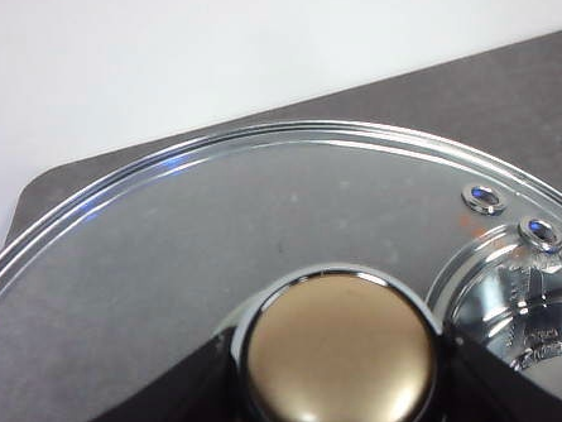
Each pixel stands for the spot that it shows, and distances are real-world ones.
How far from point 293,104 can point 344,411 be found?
2.609ft

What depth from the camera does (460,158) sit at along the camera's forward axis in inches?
7.79

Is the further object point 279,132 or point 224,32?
point 224,32

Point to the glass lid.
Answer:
(153, 252)

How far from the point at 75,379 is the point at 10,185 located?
553 mm

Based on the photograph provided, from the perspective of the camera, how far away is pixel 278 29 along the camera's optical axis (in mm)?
792

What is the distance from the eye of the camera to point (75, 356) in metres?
0.365

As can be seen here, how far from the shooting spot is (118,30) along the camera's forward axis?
766 mm

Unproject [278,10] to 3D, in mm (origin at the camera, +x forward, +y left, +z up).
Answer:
(776, 2, 266)

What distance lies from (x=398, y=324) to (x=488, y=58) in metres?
0.854

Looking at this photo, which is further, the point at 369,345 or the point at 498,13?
the point at 498,13

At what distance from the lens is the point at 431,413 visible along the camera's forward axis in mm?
102

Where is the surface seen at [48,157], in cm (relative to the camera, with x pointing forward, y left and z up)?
(86.8, 33.1, 7.6)

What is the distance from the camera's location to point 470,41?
2.743 ft

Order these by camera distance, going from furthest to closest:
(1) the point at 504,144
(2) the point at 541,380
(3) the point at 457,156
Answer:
(1) the point at 504,144 → (2) the point at 541,380 → (3) the point at 457,156

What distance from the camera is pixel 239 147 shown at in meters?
0.210

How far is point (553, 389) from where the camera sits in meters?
0.260

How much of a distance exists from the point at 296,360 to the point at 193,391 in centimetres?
2.0
